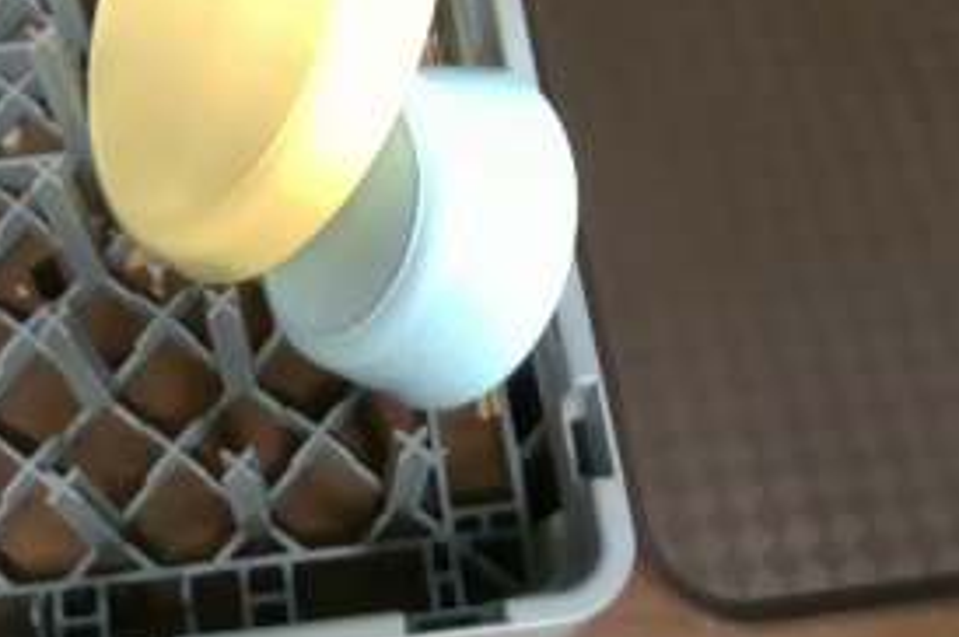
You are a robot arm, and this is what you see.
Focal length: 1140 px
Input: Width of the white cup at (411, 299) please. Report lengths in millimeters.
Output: 70 mm
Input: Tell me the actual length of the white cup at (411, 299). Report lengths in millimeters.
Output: 103 mm
